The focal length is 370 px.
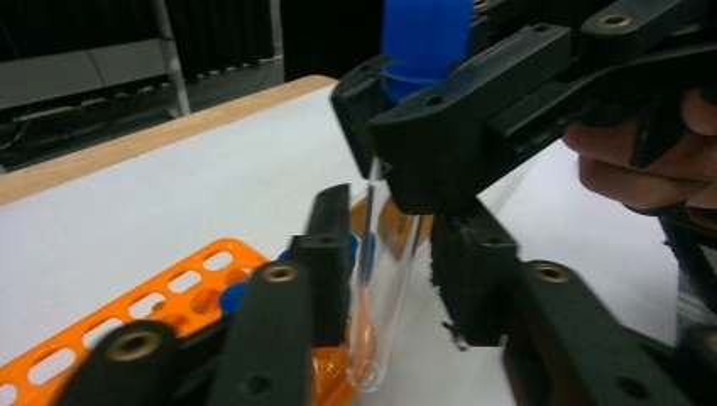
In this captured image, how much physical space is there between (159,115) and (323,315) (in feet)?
6.848

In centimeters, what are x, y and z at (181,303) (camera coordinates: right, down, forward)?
(-9.6, 5.5, 19.9)

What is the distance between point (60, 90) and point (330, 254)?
1.817m

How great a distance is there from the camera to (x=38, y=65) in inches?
52.20

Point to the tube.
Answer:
(384, 279)

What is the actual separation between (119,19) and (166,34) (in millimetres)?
353

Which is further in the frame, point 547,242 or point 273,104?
point 273,104

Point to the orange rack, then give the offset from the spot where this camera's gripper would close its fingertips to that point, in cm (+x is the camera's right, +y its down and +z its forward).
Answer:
[195,286], offset (-10.3, 4.1, 9.6)

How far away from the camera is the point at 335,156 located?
42.9 cm

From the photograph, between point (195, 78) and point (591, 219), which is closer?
point (591, 219)

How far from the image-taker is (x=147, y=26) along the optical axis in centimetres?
180.4

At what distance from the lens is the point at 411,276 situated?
0.952 ft

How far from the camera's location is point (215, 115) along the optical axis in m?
0.539

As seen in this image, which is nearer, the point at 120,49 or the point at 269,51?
the point at 120,49

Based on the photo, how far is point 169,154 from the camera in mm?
410

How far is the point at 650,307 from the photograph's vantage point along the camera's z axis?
11.21 inches

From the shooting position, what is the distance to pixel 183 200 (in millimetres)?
346

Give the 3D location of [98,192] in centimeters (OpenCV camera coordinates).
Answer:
(-24.8, -1.0, 34.8)

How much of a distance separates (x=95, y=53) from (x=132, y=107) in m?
0.488
